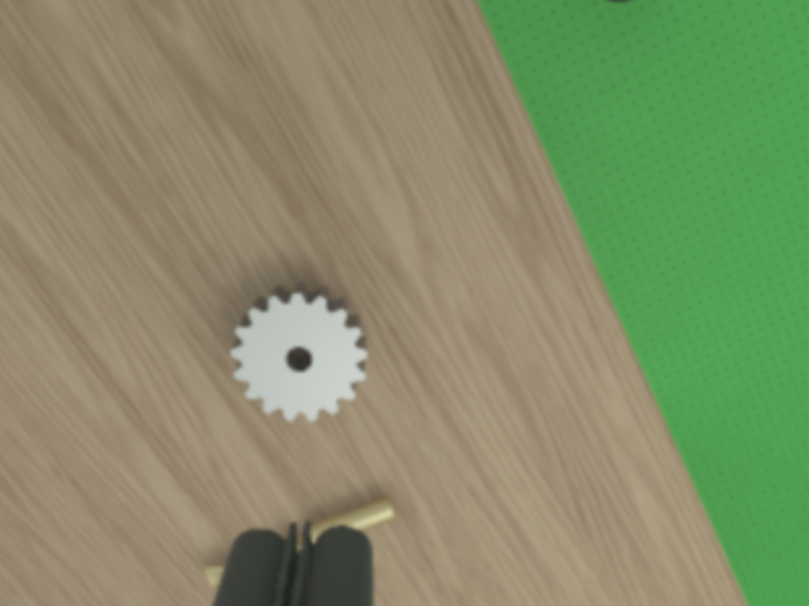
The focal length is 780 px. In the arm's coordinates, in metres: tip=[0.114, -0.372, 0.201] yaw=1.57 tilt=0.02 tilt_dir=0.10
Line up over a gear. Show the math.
Gear: at (292, 371)
Going straight down, the gripper lands at: (344, 259)
Offset right in the image ≈ -0.019 m
Offset up in the image ≈ -0.035 m
Image right, in the arm's axes = (cos(yaw), sin(yaw)) = (cos(1.57), sin(1.57)) = (0.001, 1.000)
Image up, in the arm's axes = (-sin(yaw), cos(yaw)) = (-1.000, 0.001)
Move = offset right × image right + offset up × image up = -0.019 × (0.001, 1.000) + (-0.035) × (-1.000, 0.001) = (0.035, -0.019) m
New position = tip + move = (0.114, -0.372) + (0.035, -0.019) = (0.149, -0.391) m
Length of the move = √(0.035² + (-0.019)²) = 0.040 m
Lined up before the move (within 0.02 m)? 0.040 ≥ 0.02, so no
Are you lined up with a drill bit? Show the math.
Drill bit: at (358, 515)
Going straight down, the gripper lands at: (344, 259)
Offset right in the image ≈ 0.001 m
Offset up in the image ≈ -0.097 m
Image right, in the arm's axes = (cos(yaw), sin(yaw)) = (cos(1.57), sin(1.57)) = (0.001, 1.000)
Image up, in the arm's axes = (-sin(yaw), cos(yaw)) = (-1.000, 0.001)
Move = offset right × image right + offset up × image up = 0.001 × (0.001, 1.000) + (-0.097) × (-1.000, 0.001) = (0.097, 0.001) m
New position = tip + move = (0.114, -0.372) + (0.097, 0.001) = (0.211, -0.371) m
Length of the move = √(0.097² + 0.001²) = 0.097 m
Lined up (within 0.02 m)? 0.097 ≥ 0.02, so no
